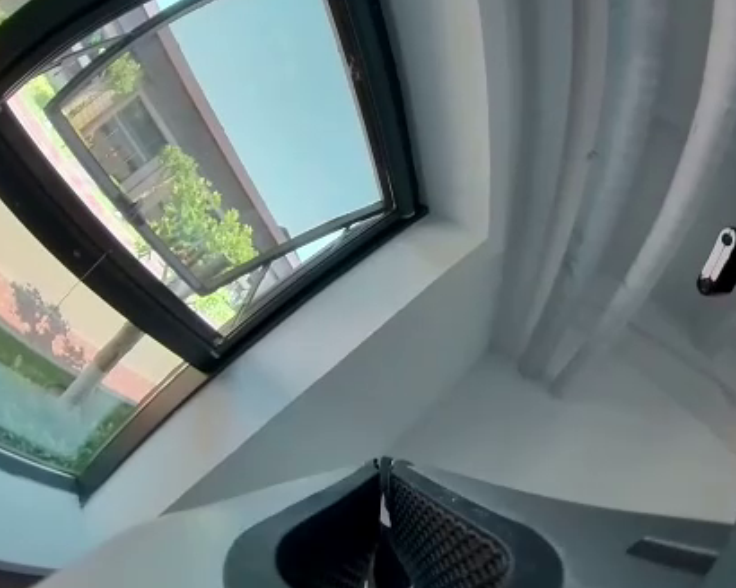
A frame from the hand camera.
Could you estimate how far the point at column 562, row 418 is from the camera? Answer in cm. 119.7
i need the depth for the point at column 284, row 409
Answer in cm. 60.8
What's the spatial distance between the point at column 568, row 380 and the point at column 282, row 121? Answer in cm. 140.7
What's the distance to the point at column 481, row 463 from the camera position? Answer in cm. 117.5
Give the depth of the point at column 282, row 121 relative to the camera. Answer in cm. 63.8
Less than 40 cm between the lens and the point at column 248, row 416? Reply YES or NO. NO
